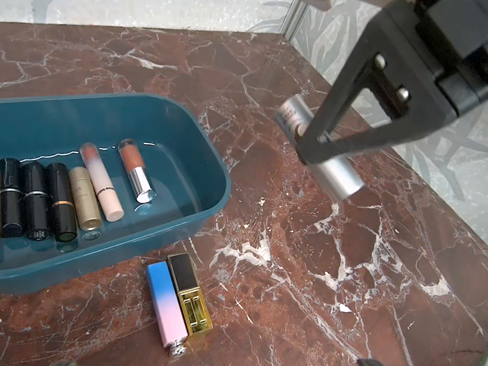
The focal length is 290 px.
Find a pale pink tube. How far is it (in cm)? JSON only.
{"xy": [101, 188], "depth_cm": 29.7}
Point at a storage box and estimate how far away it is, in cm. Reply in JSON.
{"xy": [56, 123], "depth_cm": 29.3}
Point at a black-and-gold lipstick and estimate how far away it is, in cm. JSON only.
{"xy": [189, 294], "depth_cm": 26.8}
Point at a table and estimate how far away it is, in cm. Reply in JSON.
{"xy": [295, 270], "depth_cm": 35.2}
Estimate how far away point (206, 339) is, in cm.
27.3
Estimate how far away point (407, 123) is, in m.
0.150
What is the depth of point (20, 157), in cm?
29.4
